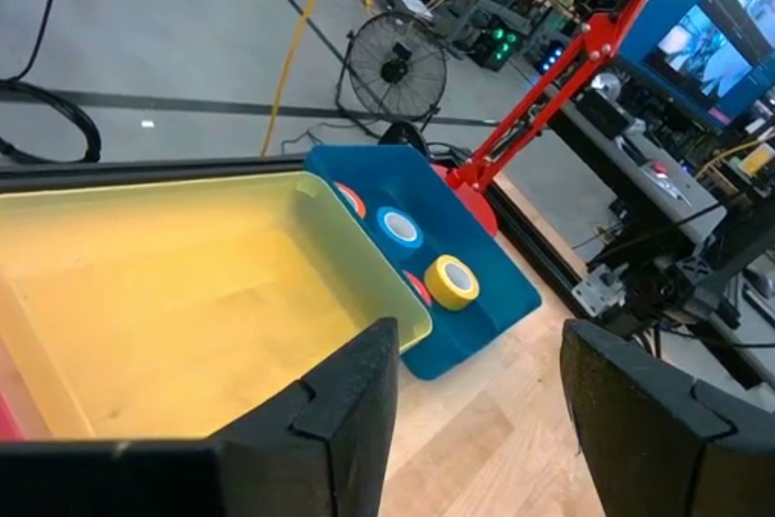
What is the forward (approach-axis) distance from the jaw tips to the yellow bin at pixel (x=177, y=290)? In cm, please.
23.7
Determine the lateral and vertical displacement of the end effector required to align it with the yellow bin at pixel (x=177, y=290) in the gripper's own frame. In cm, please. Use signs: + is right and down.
(-20.0, 10.0)
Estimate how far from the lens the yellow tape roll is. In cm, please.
54.6
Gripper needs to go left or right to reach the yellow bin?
left
